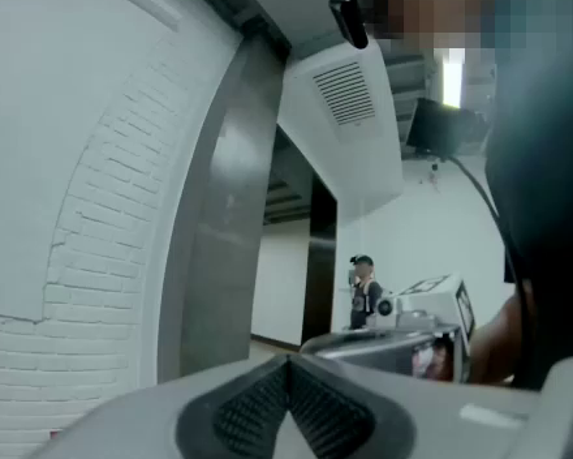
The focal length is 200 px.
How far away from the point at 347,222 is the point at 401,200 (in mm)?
988

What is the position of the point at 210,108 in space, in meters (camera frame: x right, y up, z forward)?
(-0.454, 0.756, 1.093)

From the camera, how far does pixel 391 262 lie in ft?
9.20

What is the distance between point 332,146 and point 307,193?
1.02m

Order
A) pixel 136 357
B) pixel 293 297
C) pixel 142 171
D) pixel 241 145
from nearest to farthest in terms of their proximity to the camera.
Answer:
pixel 136 357
pixel 142 171
pixel 241 145
pixel 293 297

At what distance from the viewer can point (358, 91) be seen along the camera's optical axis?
4.737 feet

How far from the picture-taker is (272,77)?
1.40 m

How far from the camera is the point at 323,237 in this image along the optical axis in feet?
10.71

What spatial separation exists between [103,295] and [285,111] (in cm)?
188.4

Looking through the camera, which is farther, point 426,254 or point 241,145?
point 426,254

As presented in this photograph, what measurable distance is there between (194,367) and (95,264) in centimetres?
54.7

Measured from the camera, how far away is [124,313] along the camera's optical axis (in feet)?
1.94

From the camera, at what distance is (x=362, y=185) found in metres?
2.51

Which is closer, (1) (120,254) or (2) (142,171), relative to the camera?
(1) (120,254)

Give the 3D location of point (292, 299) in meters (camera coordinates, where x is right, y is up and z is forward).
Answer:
(0.116, -1.275, 3.445)

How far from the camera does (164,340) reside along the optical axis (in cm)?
61.8

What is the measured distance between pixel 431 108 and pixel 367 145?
1081 millimetres

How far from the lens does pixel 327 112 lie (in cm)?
167.7

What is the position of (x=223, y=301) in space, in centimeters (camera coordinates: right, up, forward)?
(-27.0, -30.6, 77.3)

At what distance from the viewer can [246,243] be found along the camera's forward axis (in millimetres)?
947

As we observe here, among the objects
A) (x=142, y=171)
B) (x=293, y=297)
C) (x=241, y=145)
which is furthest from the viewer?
(x=293, y=297)

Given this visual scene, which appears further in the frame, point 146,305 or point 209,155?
point 209,155

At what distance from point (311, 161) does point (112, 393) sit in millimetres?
2495
